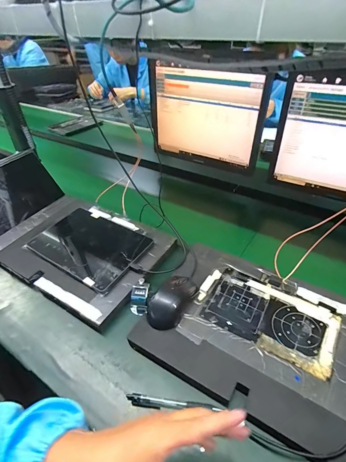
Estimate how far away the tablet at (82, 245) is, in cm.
59.7
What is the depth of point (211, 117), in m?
0.78
